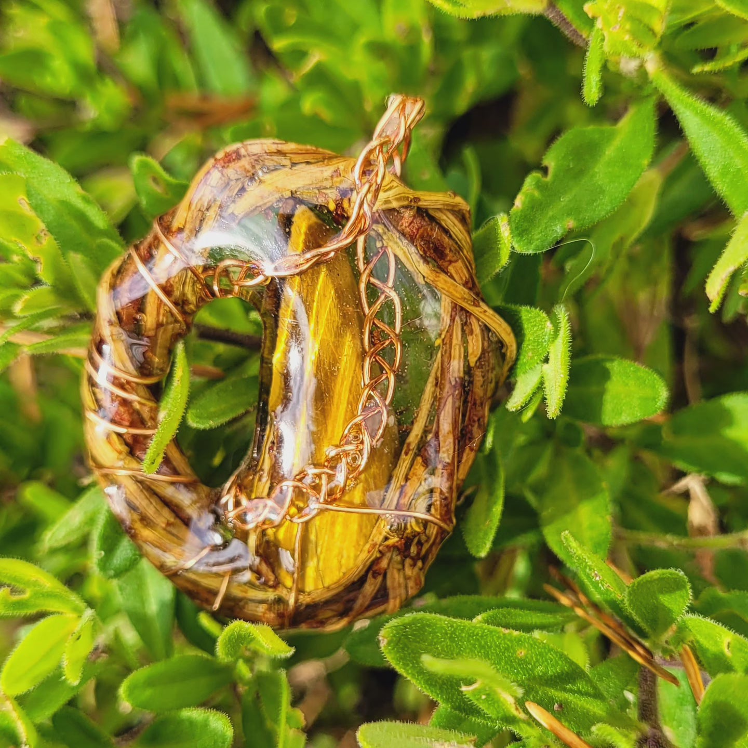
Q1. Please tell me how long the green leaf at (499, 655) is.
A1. 0.023 m.

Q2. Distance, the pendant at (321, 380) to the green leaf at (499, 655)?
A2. About 0.030 m, straight-line.

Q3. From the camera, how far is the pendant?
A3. Estimated at 0.101 m.

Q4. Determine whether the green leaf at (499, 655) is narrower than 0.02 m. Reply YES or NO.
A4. YES.

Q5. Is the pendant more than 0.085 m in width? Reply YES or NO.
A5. NO.

